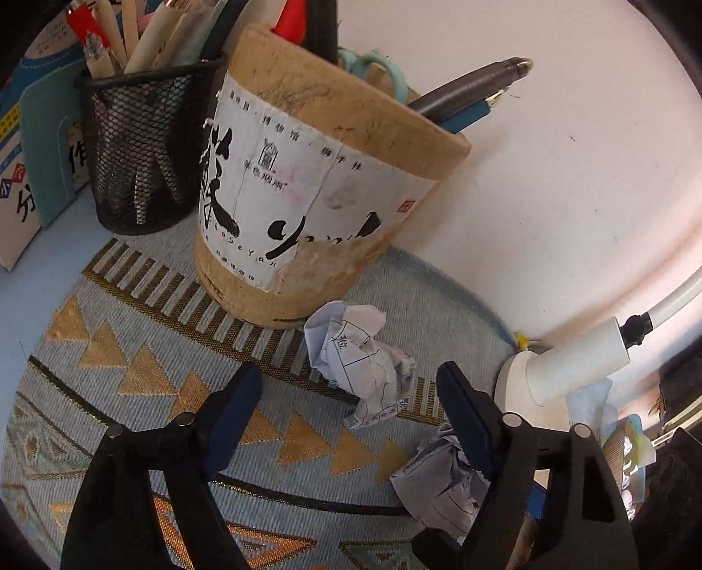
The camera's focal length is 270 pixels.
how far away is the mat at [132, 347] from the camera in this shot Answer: 0.094 m
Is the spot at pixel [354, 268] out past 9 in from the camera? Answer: no
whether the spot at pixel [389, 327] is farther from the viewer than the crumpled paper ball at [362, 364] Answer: yes
